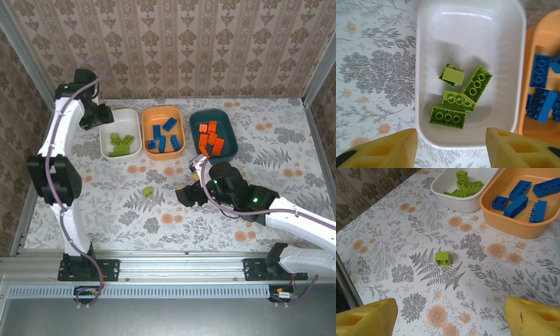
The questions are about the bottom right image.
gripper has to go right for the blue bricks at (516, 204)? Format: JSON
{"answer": true}
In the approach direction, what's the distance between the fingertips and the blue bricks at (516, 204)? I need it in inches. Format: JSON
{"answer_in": 10.7}
